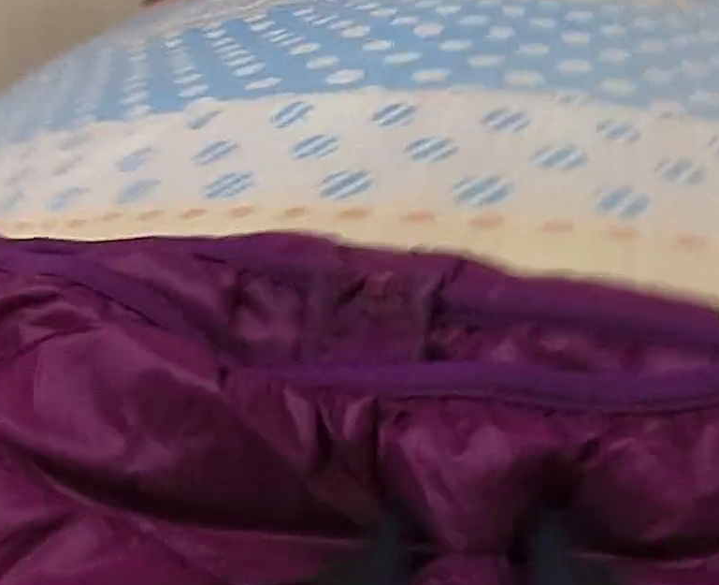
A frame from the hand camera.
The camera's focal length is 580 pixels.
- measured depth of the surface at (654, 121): 13.7in
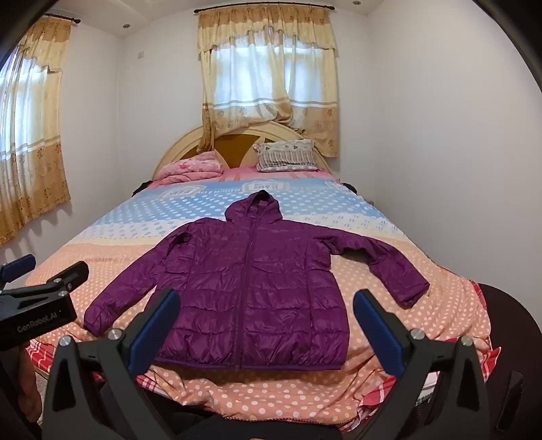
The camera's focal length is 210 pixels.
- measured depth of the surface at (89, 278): 19.2in
